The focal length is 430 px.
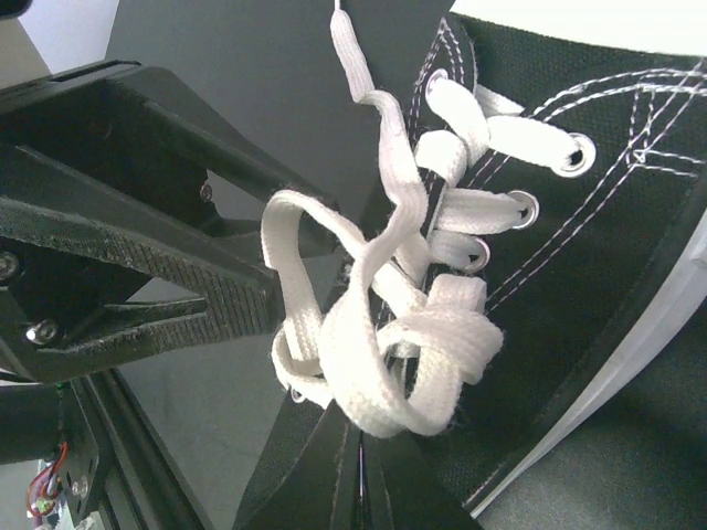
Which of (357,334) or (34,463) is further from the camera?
(34,463)

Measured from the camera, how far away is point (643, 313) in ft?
0.293

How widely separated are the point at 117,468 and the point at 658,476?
332mm

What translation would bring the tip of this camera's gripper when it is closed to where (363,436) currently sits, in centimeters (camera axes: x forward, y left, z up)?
(-2.1, 0.0, 0.4)

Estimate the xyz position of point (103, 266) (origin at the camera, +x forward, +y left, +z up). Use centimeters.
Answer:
(12.9, 7.4, 0.0)

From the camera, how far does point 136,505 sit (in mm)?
280

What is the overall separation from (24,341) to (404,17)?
0.583 ft

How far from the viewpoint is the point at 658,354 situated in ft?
0.333

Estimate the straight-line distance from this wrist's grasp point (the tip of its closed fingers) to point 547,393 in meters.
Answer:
0.042

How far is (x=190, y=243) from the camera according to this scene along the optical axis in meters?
0.091

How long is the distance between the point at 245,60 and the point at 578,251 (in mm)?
244

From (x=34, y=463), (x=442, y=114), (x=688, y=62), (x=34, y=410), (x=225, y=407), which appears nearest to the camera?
(x=688, y=62)

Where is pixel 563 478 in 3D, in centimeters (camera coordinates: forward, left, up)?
(11.3, -5.7, -5.6)

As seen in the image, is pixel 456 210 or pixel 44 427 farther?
pixel 44 427

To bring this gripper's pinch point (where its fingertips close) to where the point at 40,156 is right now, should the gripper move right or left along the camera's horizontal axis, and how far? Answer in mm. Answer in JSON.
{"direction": "left", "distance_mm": 71}

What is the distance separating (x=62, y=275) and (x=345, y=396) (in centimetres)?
8.4

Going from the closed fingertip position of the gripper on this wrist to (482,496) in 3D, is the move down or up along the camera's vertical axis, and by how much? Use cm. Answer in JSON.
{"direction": "down", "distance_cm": 2.0}

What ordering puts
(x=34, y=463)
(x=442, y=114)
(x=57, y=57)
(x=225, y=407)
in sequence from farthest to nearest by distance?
(x=57, y=57) > (x=34, y=463) > (x=225, y=407) > (x=442, y=114)

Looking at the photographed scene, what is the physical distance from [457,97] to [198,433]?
0.226 meters

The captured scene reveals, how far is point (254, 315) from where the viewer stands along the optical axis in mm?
96

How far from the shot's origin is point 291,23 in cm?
23.9

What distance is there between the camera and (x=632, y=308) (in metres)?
0.090

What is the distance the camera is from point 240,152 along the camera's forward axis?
0.116 metres

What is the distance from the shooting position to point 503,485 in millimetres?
102

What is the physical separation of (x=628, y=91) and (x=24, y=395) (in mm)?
438

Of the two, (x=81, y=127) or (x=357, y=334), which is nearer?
(x=357, y=334)

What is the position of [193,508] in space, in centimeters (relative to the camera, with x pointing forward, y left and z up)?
(23.8, 8.6, -13.4)
